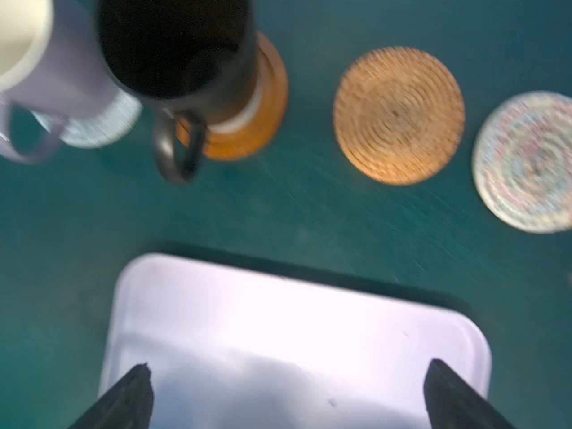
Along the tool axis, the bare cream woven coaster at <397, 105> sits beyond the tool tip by 203 millimeters.
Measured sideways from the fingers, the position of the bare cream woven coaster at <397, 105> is 102 millimeters right.
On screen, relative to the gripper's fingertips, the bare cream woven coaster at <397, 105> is higher.
